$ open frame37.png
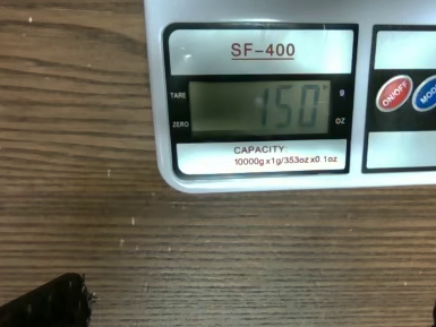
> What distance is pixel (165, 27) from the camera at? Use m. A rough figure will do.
I'd say 0.13 m.
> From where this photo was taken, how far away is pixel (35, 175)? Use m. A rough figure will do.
0.16 m, roughly.
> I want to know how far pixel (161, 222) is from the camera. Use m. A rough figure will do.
Pixel (161, 222) sits about 0.16 m away.
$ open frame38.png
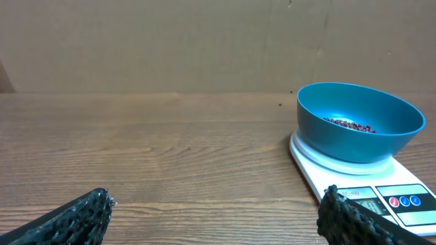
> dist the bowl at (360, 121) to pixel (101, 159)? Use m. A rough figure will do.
About 0.45 m, straight-line.
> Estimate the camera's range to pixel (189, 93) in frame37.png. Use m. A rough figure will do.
Roughly 0.13 m.
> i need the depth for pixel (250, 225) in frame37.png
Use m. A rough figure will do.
I'd say 0.16 m.
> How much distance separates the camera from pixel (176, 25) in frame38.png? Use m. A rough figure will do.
I'd say 0.53 m.
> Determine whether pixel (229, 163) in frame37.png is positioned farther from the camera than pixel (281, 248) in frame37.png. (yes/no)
no
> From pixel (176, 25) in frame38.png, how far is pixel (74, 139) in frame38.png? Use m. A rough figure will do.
The distance is about 0.33 m.
